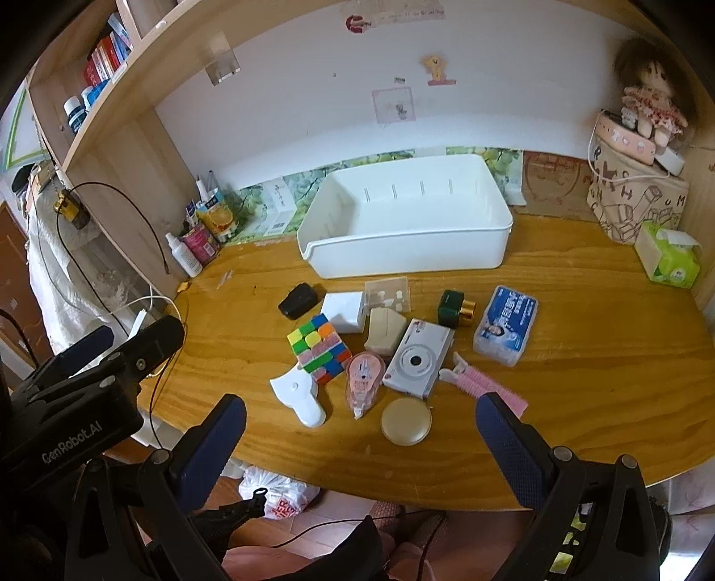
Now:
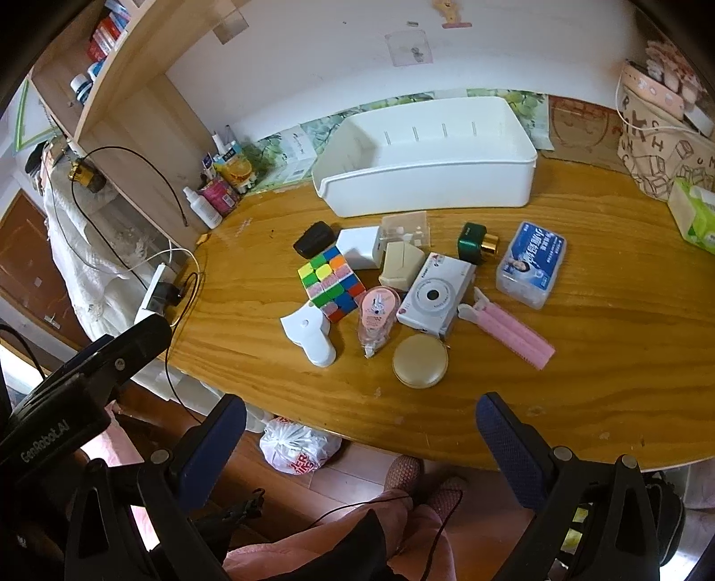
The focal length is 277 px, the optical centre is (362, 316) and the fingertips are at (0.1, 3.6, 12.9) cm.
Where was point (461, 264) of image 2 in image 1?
[441, 330]
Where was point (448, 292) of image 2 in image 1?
[430, 358]
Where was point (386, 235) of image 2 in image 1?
[369, 300]
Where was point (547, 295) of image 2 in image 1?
[520, 354]
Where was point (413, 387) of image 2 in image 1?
[401, 444]
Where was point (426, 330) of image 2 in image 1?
[411, 393]
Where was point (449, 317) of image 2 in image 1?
[431, 381]
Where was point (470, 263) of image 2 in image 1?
[449, 328]
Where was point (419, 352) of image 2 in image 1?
[405, 414]
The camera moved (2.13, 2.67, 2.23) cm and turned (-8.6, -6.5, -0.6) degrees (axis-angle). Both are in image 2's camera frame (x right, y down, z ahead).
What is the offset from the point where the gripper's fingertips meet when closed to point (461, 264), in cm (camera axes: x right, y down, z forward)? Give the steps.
Match in image 1: (441, 330)
Lens distortion: too large to triangulate
Depth ≈ 28.2 cm
Right of the camera ≈ 10.8 cm
Down from the camera ≈ -5.6 cm
Offset = (right, down, depth) - fingertips = (10.8, -5.6, 28.2) - (0.1, 3.6, 12.9) = (10.7, -9.2, 15.3) cm
Between the fingers? no
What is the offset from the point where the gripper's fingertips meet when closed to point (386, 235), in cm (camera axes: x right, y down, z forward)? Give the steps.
Match in image 1: (369, 300)
Lens distortion: too large to triangulate
Depth ≈ 33.4 cm
Right of the camera ≈ 3.0 cm
Down from the camera ≈ -10.1 cm
Offset = (right, down, depth) - fingertips = (3.0, -10.1, 33.4) - (0.1, 3.6, 12.9) = (2.9, -13.7, 20.5) cm
Between the fingers? no
